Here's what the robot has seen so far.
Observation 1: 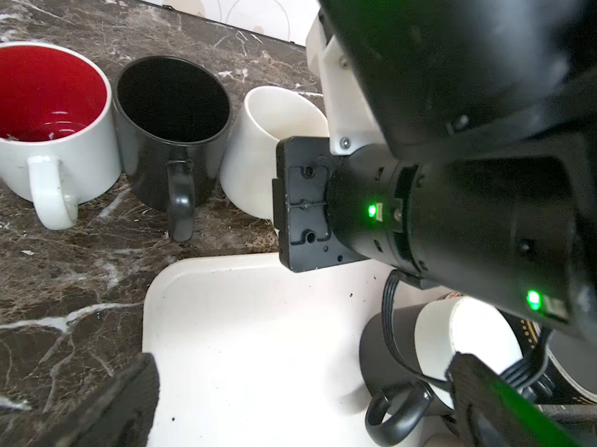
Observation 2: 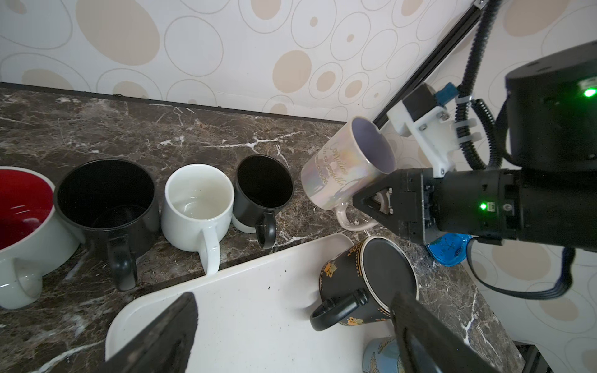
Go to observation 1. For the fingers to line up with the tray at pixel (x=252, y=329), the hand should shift 4.3 cm left.
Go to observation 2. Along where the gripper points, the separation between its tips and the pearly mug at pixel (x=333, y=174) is 18.9 cm.
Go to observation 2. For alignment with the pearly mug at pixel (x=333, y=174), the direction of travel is right.
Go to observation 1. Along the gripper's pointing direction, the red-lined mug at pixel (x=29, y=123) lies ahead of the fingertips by 18.0 cm.
